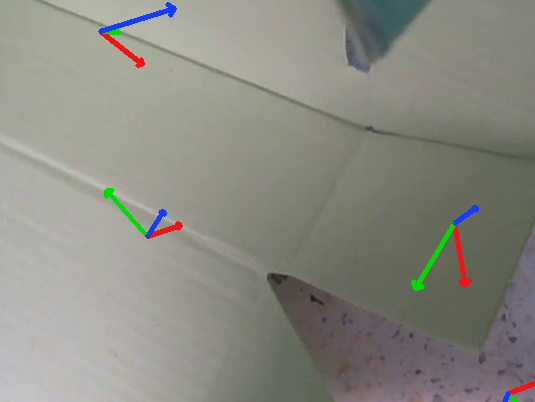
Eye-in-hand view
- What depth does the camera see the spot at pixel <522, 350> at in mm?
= 134
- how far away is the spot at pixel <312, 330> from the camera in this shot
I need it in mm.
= 150
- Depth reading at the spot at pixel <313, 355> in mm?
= 150
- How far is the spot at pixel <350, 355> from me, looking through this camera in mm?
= 146
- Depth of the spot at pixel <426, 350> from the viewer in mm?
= 141
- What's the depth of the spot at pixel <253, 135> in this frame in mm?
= 134
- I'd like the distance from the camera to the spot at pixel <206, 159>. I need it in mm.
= 135
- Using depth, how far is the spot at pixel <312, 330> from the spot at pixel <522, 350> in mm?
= 55
